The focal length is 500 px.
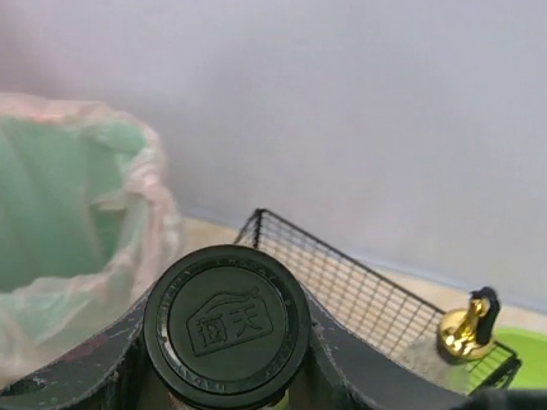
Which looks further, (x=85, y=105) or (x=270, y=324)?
(x=85, y=105)

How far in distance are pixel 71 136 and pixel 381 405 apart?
1.591ft

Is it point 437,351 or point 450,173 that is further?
point 450,173

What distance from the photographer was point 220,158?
686 millimetres

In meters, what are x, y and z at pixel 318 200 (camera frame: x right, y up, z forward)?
(0.061, 0.006, 0.694)

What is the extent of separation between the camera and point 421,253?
0.713 meters

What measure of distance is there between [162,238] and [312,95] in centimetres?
25.6

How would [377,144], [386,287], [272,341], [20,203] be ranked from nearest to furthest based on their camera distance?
1. [272,341]
2. [20,203]
3. [377,144]
4. [386,287]

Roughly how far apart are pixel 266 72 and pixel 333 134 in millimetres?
110

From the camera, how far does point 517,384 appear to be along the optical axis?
2.070ft

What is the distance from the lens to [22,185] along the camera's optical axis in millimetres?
512

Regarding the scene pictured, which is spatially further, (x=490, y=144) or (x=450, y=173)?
(x=450, y=173)

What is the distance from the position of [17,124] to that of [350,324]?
0.474 m

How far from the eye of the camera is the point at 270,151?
652 mm

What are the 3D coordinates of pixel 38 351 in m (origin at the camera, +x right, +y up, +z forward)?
(-0.181, -0.113, 0.367)

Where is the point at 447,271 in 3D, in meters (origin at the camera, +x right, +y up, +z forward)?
(0.250, -0.096, 0.727)

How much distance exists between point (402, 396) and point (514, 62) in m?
0.498

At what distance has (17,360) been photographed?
0.366m

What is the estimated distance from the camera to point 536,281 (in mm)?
694

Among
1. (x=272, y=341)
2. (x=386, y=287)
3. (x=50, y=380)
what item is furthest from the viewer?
(x=386, y=287)

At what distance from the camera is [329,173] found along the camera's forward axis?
25.74 inches

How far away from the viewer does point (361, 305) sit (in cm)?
69.1

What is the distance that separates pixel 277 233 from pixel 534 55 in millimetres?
408
